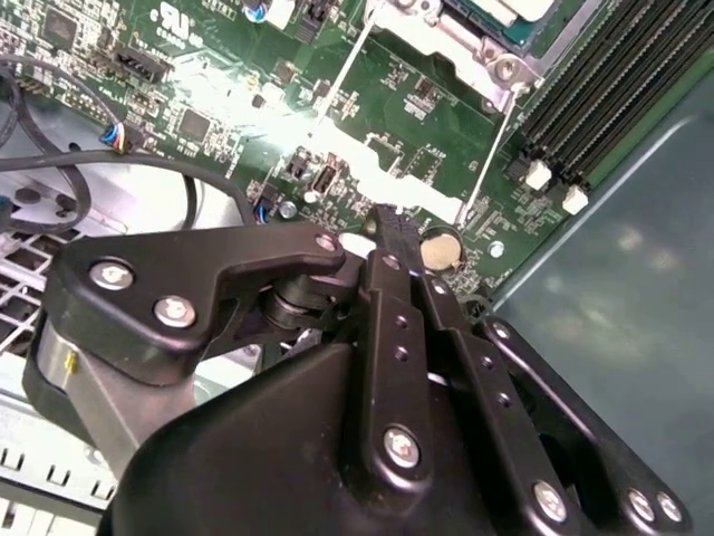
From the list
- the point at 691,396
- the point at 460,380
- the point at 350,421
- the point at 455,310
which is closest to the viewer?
the point at 350,421

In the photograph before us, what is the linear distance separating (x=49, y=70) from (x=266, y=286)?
15.0 centimetres

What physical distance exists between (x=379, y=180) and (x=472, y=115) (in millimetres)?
47

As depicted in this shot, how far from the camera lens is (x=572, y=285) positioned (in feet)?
0.608

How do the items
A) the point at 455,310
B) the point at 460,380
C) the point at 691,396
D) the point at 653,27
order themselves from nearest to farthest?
the point at 460,380, the point at 455,310, the point at 653,27, the point at 691,396

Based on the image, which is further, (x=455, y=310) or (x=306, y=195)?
(x=306, y=195)

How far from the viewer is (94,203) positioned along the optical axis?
22.4 cm

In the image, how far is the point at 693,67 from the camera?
166mm

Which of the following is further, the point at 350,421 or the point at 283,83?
the point at 283,83

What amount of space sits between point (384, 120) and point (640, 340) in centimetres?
14.7

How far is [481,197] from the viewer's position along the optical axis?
0.200 m

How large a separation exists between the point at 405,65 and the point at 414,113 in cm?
1.9

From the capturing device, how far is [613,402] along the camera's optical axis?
0.216 metres

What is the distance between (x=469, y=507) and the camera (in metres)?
0.067

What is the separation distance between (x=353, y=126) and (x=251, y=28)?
0.175 feet

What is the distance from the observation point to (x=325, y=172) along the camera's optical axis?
18.3 cm

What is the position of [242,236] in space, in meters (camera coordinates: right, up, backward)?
(-0.025, 0.007, -0.099)

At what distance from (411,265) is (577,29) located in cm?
11.2

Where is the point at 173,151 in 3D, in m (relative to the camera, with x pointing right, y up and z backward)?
(-0.080, 0.050, -0.194)

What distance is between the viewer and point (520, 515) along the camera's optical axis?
6.2 centimetres

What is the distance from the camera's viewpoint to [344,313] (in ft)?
0.379

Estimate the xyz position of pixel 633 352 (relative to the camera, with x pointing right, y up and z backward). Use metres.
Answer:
(0.125, -0.039, -0.197)
